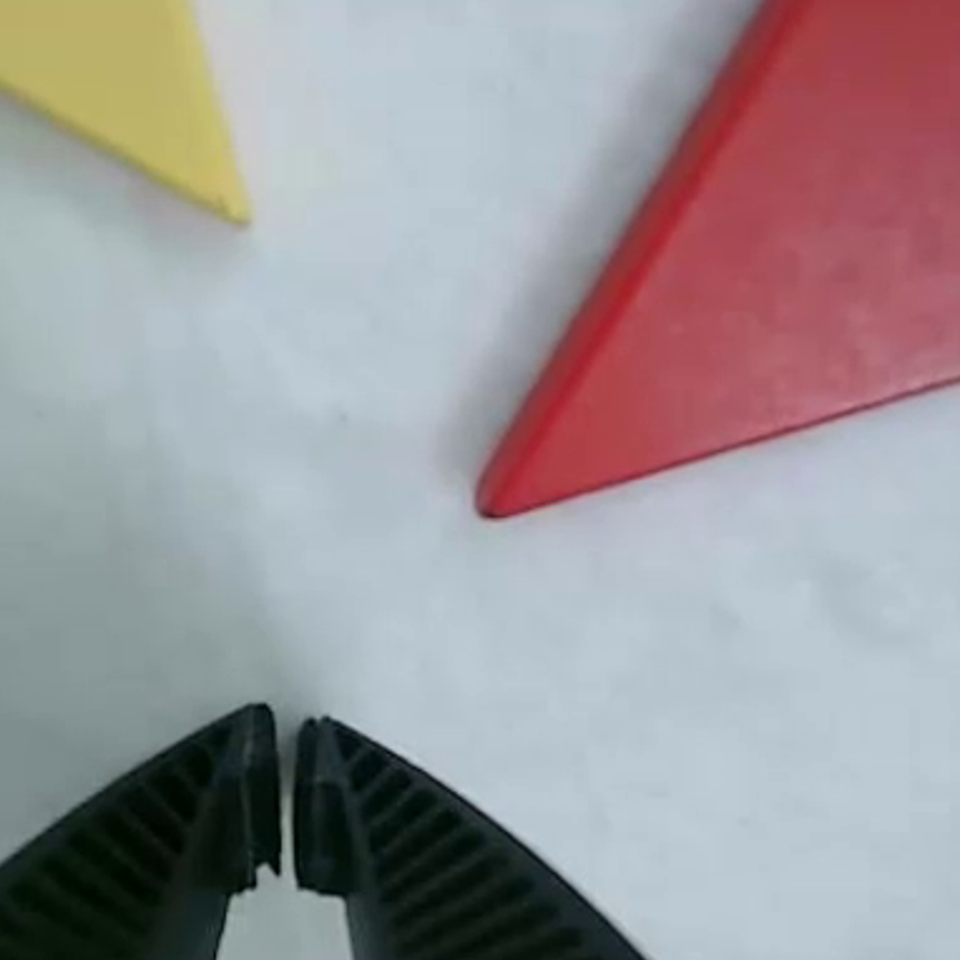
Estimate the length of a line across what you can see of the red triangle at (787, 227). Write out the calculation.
Actual size ≈ 3.3 cm
Endpoints: (734, 50), (843, 413)
Apparent size = √((843 - 734)² + (413 - 50)²) = 379 px
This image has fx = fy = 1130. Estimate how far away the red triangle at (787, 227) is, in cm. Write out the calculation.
Depth = focal length · actual size / apparent size = 1130 · 3.3 / 379 = 9.8 cm
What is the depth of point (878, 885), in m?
0.13
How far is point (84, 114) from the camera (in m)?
0.09
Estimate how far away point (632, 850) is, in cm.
12.9
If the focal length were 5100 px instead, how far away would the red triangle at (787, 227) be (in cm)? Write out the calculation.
Depth = focal length · actual size / apparent size = 5100 · 3.3 / 379 = 44.4 cm
